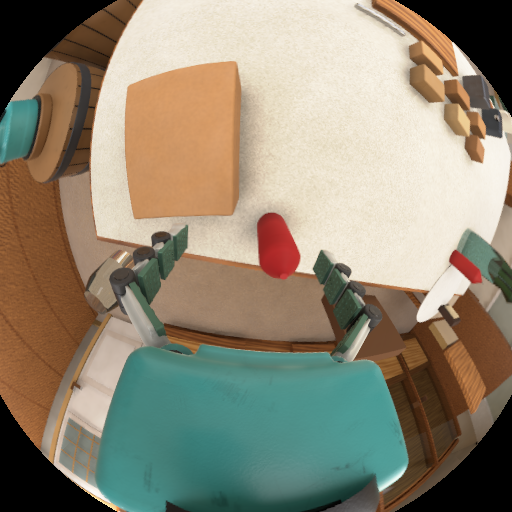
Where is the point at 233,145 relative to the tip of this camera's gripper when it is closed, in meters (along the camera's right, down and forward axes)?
(-0.022, -0.110, 0.009)

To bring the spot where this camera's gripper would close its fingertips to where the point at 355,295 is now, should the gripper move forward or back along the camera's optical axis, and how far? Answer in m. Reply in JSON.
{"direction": "back", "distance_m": 0.050}

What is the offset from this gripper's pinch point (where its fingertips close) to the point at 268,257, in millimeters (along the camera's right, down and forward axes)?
(15, 9, 40)

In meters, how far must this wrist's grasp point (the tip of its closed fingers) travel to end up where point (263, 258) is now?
0.047

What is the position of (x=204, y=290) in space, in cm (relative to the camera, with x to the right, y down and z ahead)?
(-41.0, 27.5, 133.9)

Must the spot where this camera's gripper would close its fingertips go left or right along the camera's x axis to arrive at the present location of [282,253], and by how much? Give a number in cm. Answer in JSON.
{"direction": "right", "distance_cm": 2.9}

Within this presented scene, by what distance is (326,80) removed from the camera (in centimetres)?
16.3

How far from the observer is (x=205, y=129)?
0.145m

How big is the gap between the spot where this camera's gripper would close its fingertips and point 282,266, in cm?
4.6

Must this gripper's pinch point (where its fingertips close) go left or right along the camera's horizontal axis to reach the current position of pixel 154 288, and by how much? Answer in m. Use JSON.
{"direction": "left", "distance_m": 0.059}

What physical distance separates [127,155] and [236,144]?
13.9 cm

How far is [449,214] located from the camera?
0.883ft

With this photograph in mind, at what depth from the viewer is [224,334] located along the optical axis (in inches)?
65.25

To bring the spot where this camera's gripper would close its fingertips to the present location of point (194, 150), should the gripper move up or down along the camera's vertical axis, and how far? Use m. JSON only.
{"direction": "up", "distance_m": 0.106}

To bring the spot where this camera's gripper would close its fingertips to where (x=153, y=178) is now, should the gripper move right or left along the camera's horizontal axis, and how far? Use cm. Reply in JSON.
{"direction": "left", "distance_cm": 12.0}

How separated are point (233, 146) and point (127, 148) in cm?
13.4

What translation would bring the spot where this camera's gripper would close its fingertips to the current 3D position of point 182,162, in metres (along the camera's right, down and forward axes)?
(-0.080, -0.096, 0.013)

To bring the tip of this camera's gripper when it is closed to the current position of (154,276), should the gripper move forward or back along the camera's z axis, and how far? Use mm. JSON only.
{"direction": "back", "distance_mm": 62}

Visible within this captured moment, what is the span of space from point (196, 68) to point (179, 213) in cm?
17.9

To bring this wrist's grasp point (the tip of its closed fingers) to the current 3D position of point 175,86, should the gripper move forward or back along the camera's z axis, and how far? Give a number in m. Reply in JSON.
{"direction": "back", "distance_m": 0.037}
